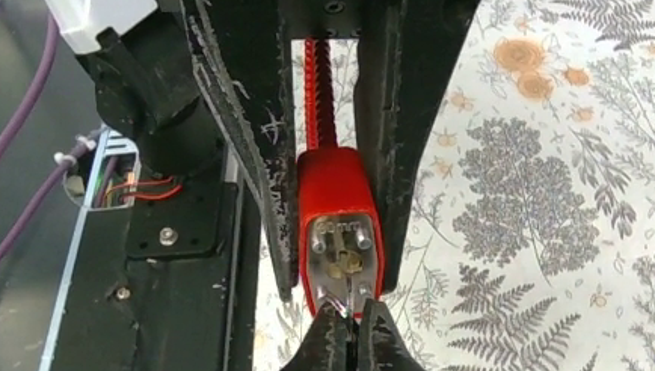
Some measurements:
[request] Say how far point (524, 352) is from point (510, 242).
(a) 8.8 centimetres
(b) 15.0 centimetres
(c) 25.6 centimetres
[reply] (a)
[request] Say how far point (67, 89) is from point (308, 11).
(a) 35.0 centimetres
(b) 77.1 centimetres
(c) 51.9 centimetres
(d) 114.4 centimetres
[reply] (c)
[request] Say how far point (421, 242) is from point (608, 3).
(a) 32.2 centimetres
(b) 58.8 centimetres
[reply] (a)
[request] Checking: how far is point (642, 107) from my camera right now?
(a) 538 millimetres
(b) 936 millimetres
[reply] (a)
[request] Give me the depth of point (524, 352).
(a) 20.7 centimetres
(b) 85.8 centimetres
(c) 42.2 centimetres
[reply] (c)
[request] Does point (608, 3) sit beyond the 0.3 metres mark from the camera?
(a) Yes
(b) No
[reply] (a)
